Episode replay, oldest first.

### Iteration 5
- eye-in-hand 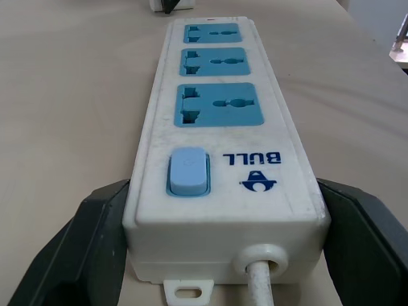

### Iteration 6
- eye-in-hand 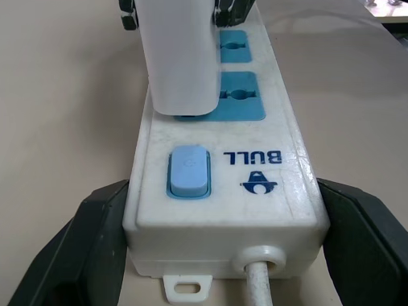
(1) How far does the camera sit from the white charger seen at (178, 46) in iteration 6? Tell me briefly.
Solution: 9.3 centimeters or so.
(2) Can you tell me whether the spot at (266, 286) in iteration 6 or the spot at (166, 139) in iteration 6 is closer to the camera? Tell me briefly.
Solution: Closer: the spot at (266, 286) in iteration 6
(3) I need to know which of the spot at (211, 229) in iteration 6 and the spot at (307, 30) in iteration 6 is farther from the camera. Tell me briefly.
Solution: The spot at (307, 30) in iteration 6 is the farther one.
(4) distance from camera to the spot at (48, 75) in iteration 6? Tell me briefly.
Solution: The camera is 19.6 centimeters from the spot at (48, 75) in iteration 6.
